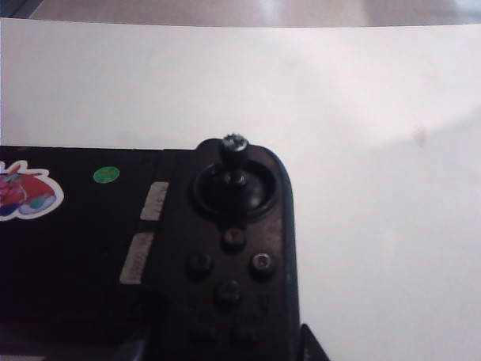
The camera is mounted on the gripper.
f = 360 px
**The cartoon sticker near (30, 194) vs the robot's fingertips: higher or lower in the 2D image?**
Higher.

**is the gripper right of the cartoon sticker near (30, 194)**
Yes.

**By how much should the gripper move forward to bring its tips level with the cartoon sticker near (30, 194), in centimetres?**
5.5 centimetres.

